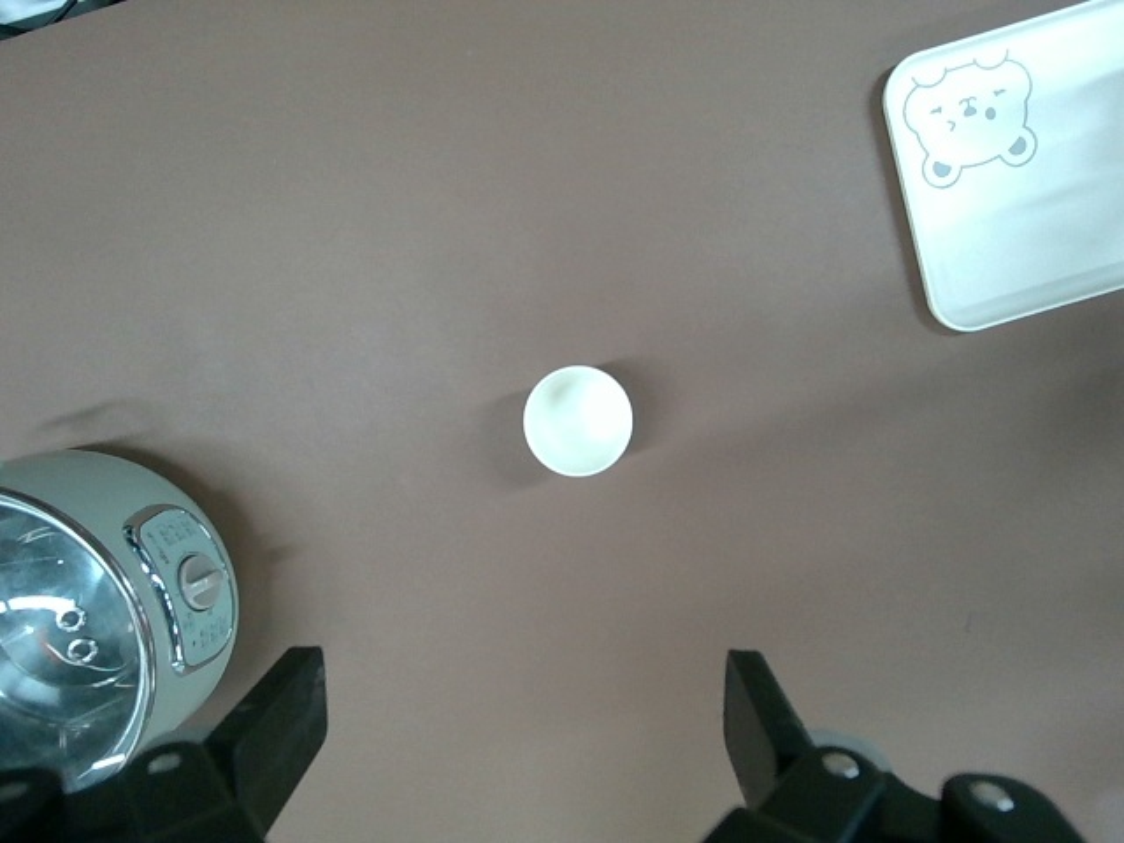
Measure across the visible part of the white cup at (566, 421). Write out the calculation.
Physical size ≈ 7.7 cm
Edges: (524, 421), (631, 421)
Size in the image = 631 - 524 = 107 px
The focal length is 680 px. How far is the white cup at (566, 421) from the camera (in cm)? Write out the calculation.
Distance from the camera = focal length · physical size / size in the image = 680 · 7.7 / 107 = 48.9 cm
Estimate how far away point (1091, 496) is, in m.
0.572
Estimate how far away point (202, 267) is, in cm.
54.6
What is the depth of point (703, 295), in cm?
55.2
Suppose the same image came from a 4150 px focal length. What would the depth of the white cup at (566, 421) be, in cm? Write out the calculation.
Distance from the camera = focal length · physical size / size in the image = 4150 · 7.7 / 107 = 298.6 cm
